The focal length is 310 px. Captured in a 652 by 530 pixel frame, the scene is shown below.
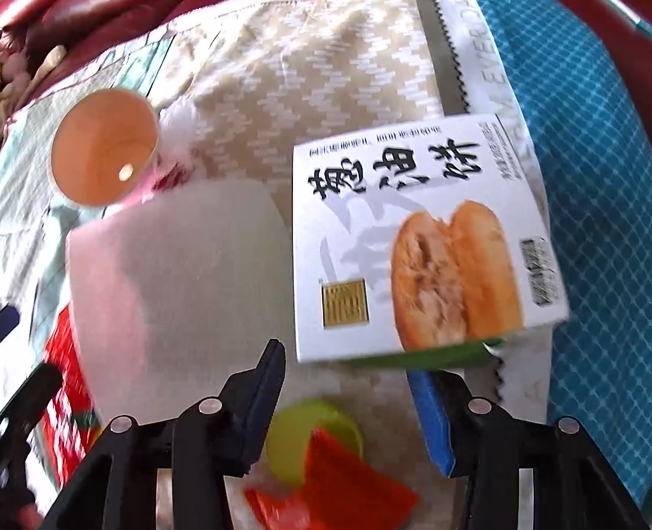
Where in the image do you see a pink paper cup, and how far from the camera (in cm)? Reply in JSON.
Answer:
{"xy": [102, 156], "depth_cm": 14.0}

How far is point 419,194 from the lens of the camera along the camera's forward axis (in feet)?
0.364

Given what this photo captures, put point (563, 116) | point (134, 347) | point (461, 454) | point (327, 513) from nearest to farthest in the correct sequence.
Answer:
point (461, 454) → point (327, 513) → point (134, 347) → point (563, 116)

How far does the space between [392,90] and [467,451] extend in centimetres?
21.6

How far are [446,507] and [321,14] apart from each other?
39.8 cm

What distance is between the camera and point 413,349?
3.82 inches

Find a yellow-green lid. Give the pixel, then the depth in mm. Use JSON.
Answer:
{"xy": [306, 428], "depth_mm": 150}

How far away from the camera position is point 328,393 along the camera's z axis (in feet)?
0.530

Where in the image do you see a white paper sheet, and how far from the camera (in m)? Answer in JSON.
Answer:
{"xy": [173, 288], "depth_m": 0.140}

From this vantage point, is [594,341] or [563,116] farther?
[563,116]

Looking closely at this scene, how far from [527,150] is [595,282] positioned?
9.5 centimetres

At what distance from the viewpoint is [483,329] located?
9.3cm

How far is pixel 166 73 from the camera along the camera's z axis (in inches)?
9.93

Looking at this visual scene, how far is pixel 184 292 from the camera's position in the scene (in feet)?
0.466

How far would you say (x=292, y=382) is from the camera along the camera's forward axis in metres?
0.165

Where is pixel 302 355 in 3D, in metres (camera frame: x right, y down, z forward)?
(-0.008, 0.031, 0.106)

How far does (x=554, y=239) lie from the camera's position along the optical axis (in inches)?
5.89

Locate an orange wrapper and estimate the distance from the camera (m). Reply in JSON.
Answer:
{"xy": [335, 501], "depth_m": 0.106}

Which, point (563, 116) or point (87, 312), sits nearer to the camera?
point (87, 312)

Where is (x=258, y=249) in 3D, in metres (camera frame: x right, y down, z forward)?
(-0.038, -0.009, 0.174)

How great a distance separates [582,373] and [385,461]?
0.428ft
